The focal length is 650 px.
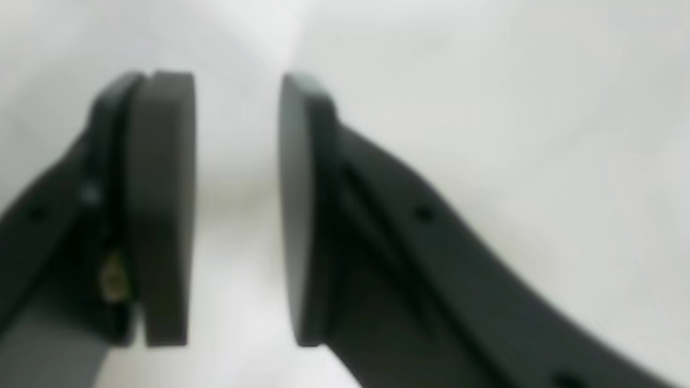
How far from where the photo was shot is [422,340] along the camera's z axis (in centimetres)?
7.5

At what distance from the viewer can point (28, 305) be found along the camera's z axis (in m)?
0.066

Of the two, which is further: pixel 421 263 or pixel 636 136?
pixel 636 136

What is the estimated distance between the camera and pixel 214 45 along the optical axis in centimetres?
20.3

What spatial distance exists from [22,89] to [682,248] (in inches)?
8.14

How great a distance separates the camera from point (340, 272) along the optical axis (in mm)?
94

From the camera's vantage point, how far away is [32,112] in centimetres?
21.1

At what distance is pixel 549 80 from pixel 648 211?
0.138 ft

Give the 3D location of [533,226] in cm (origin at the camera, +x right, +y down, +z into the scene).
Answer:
(4.9, 0.8, 18.7)

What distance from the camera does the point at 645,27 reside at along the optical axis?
187 millimetres

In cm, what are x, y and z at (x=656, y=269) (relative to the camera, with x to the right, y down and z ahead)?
(7.8, 1.9, 18.2)

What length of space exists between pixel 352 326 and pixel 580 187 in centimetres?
11.1

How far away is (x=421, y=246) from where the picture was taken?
0.079 meters

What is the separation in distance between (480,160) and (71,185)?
129mm

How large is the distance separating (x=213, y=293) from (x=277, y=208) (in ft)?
0.111

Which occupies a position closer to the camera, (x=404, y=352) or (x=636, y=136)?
(x=404, y=352)

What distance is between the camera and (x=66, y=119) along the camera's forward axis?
0.209 metres

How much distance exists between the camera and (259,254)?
19.8 centimetres

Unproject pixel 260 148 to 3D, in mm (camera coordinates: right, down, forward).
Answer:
(-27, -14, 199)

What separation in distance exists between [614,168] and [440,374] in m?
0.131
